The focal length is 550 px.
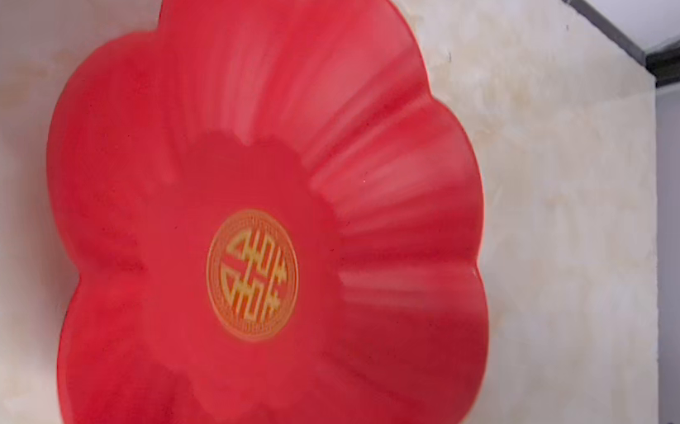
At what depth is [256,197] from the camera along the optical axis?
28.1cm

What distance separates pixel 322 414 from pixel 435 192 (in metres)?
0.13

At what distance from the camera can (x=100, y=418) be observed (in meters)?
0.16

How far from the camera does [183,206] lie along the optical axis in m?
0.24

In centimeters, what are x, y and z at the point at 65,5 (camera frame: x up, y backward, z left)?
(8.0, -21.5, 11.1)

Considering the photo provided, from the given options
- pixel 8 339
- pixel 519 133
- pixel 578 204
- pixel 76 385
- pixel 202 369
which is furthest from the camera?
pixel 578 204

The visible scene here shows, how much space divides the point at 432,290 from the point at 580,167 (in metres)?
0.30

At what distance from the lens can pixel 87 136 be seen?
17.0 cm

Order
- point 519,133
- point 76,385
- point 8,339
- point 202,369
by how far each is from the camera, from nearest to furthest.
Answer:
point 76,385 → point 8,339 → point 202,369 → point 519,133

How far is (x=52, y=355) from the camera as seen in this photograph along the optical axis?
7.55 inches

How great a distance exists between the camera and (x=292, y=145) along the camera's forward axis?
30.4 cm

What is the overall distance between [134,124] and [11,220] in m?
0.06

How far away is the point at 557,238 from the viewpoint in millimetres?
534

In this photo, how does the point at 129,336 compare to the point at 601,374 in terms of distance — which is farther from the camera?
the point at 601,374

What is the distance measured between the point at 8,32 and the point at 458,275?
0.826 feet

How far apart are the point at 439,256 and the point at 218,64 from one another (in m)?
0.16

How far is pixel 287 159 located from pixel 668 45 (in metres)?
0.62

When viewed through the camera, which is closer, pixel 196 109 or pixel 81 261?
pixel 81 261

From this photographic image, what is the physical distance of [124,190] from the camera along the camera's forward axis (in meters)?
0.21

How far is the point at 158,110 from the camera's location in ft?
0.72

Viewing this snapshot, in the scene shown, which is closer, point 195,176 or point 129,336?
point 129,336

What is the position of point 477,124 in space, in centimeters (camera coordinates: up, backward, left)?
(5.6, -45.6, -8.9)

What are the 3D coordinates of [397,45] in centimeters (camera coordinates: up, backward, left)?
(7.4, -30.2, -2.2)
